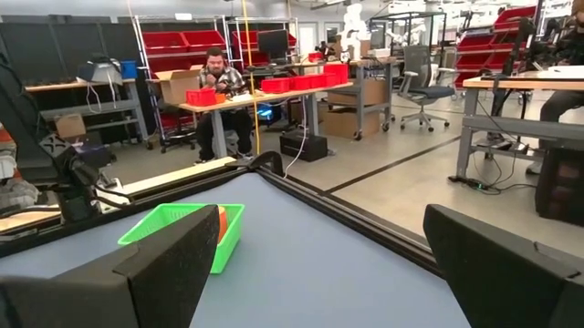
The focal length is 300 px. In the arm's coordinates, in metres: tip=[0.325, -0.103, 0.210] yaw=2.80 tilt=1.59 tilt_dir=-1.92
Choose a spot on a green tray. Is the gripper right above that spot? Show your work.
Green tray: pixel (231, 237)
Going straight down, the gripper lands: below the image
Gap right in the image ≈ -0.116 m
Gap up in the image ≈ 0.267 m
Image right, in the arm's axes = (cos(yaw), sin(yaw)) = (cos(2.80), sin(2.80)) = (-0.942, 0.335)
Image up, in the arm's axes = (-sin(yaw), cos(yaw)) = (-0.335, -0.942)
Move = gap right × image right + gap up × image up = -0.116 × (-0.942, 0.335) + 0.267 × (-0.335, -0.942) = (0.020, -0.290) m
Target = tip + move = (0.325, -0.103) + (0.020, -0.290) = (0.345, -0.393) m
Distance to move = √(0.020² + (-0.290)²) = 0.291 m
Lined up (within 0.02 m)? 0.291 ≥ 0.02, so no
